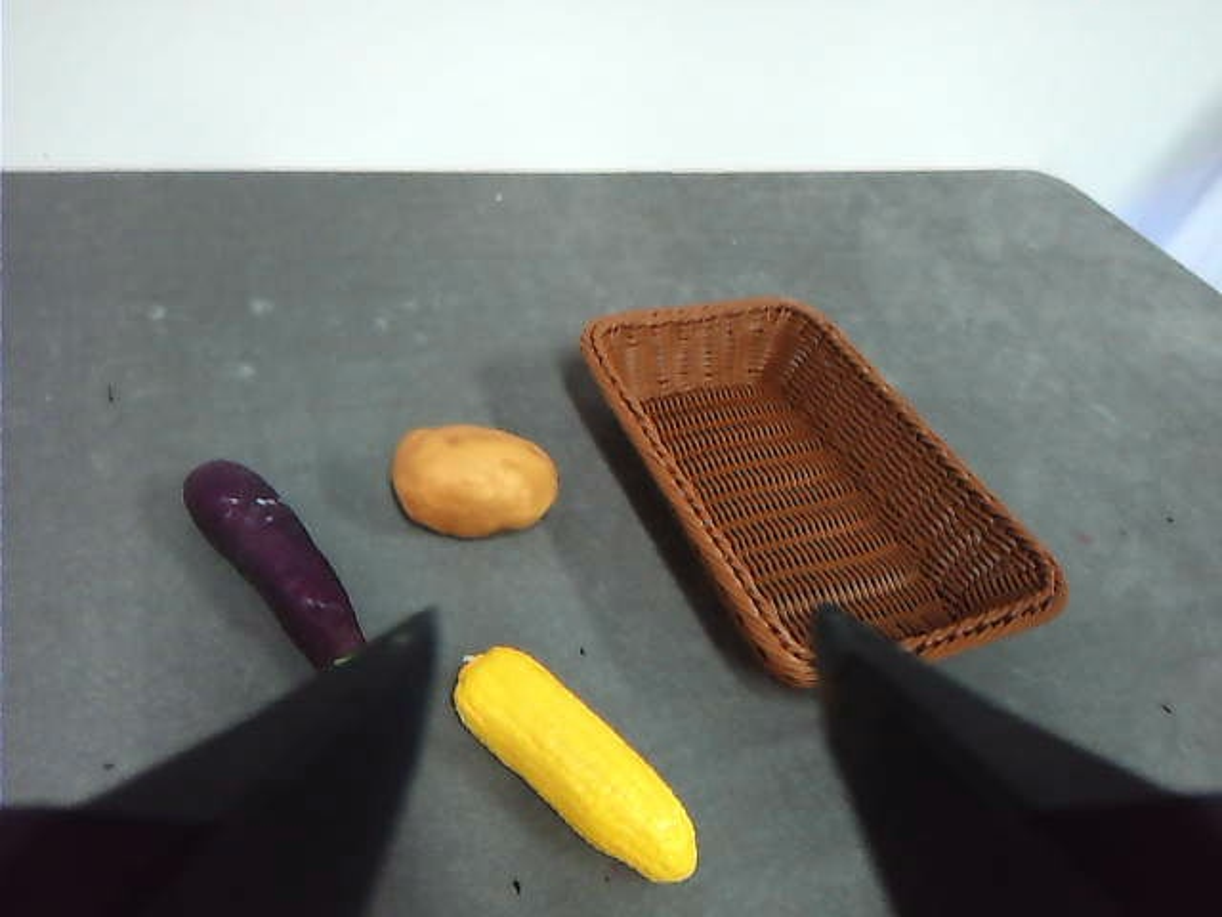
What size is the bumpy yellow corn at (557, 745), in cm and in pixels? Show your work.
Real span ~ 13.4 cm
Opposite edges: (468, 661), (692, 872)
Span in the image = sqrt((692 - 468)**2 + (872 - 661)**2) = 308 px
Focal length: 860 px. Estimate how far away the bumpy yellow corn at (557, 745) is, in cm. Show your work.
Depth = focal length * real span / span in the image = 860 * 13.4 / 308 = 37.4 cm
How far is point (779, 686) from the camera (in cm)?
46.9
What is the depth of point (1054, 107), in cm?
103.2
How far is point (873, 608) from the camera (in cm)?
51.0
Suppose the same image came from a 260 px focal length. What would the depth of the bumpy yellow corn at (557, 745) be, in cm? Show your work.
Depth = focal length * real span / span in the image = 260 * 13.4 / 308 = 11.3 cm
